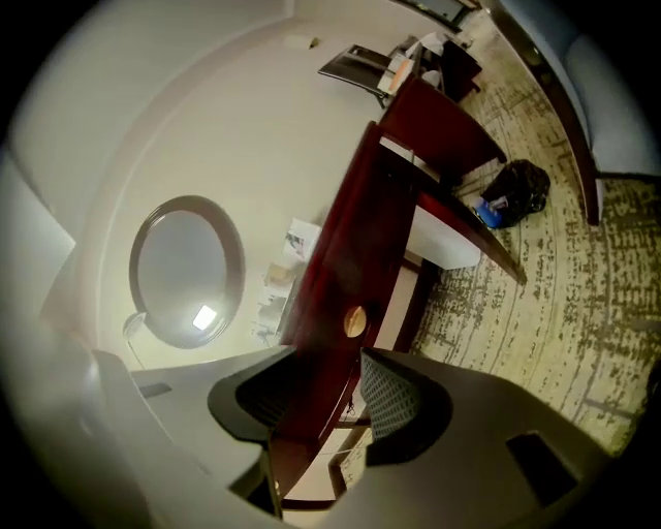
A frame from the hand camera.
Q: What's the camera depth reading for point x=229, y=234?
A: 66.9 centimeters
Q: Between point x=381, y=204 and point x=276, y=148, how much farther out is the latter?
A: 49.8 centimeters
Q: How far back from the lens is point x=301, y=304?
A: 17.5 centimeters
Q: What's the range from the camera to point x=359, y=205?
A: 19.2 centimeters
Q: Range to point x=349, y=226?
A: 18.9 centimeters
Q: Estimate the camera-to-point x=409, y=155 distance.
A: 79.9 centimeters
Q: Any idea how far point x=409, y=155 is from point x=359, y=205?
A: 99.5 centimeters
